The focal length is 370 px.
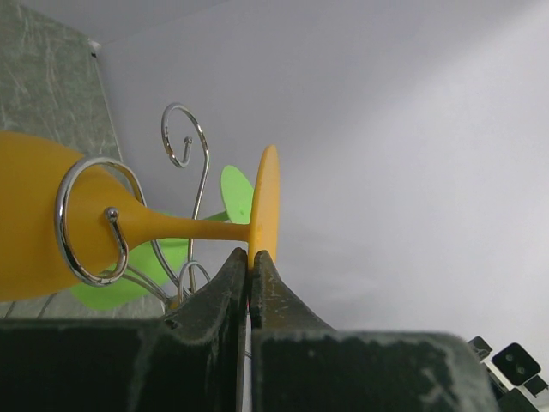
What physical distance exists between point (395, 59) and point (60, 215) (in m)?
0.72

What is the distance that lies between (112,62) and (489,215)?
2.780 feet

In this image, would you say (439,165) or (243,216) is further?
(439,165)

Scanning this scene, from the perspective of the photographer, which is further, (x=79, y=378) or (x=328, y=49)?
(x=328, y=49)

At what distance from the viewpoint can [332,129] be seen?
0.74m

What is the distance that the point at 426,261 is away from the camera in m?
0.77

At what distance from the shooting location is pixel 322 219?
0.77 m

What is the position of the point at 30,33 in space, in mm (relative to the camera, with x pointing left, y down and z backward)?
(388, -273, -577)

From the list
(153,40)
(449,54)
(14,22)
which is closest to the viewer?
(14,22)

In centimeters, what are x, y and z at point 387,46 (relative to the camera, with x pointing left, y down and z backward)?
(-21.6, -30.4, -71.0)

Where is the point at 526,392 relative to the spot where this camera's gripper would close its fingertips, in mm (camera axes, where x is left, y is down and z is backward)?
(-324, 216, -314)

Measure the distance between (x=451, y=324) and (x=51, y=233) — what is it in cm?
83.5

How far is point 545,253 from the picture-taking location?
762 millimetres

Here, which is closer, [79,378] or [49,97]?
[79,378]

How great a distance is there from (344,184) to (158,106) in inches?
16.73

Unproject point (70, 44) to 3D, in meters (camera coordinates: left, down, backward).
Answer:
(0.375, -0.297, -0.670)

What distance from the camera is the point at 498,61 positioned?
70.0cm

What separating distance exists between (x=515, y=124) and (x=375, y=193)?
295mm

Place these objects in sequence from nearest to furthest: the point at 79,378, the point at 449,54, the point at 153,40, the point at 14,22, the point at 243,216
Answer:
the point at 79,378 < the point at 243,216 < the point at 14,22 < the point at 449,54 < the point at 153,40

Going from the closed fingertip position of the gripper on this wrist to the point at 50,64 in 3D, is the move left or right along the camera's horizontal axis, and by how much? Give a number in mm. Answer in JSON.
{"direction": "left", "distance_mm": 365}

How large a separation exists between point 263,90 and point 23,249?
66.7 cm

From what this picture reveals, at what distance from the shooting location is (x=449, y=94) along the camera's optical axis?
2.349ft

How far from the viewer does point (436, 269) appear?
771mm

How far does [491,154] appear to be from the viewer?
0.73 m

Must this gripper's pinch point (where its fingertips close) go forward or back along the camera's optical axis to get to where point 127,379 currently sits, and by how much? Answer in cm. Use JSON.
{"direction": "back", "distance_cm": 11.9}

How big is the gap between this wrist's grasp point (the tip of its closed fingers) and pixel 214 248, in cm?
67.7

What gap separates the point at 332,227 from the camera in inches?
30.38
